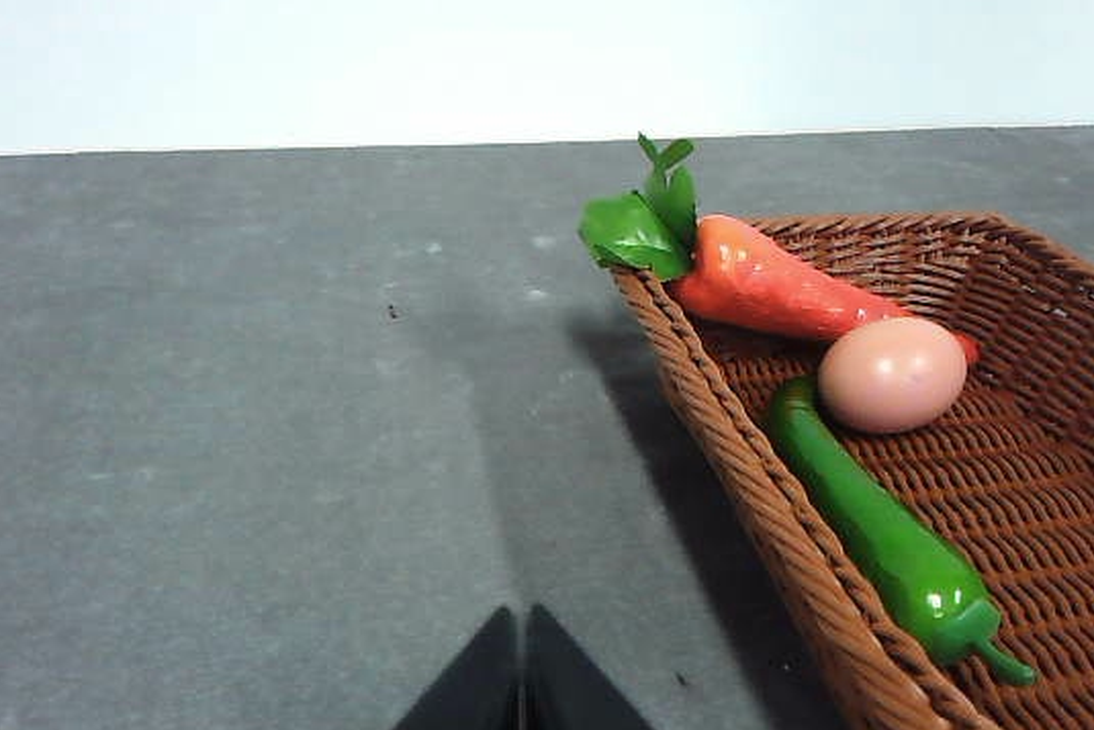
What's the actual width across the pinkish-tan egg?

5.4 cm

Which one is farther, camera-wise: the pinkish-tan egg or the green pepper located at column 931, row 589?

the pinkish-tan egg

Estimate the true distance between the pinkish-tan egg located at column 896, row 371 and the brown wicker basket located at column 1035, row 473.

6.6 cm

